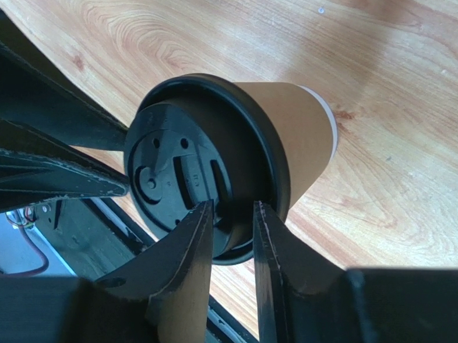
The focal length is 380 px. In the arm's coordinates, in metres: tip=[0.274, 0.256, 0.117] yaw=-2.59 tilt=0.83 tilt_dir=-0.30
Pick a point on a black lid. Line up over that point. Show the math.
Black lid: pixel (204, 154)
Going straight down, the gripper lands at: (230, 210)
Offset right in the picture ≈ -0.010 m
Offset up in the picture ≈ 0.022 m
Picture right, in the arm's axes = (cos(yaw), sin(yaw)) = (cos(-2.59), sin(-2.59)) = (-0.852, -0.524)
Picture up, in the arm's axes = (-sin(yaw), cos(yaw)) = (0.524, -0.852)
Move = offset right * picture right + offset up * picture up = -0.010 * (-0.852, -0.524) + 0.022 * (0.524, -0.852) = (0.020, -0.014) m
New position = tip + move = (0.274, 0.256) + (0.020, -0.014) = (0.294, 0.242) m
Length of the move = sqrt(0.020^2 + (-0.014)^2) = 0.024 m
Lined up before the move (within 0.02 m)? 0.024 >= 0.02, so no
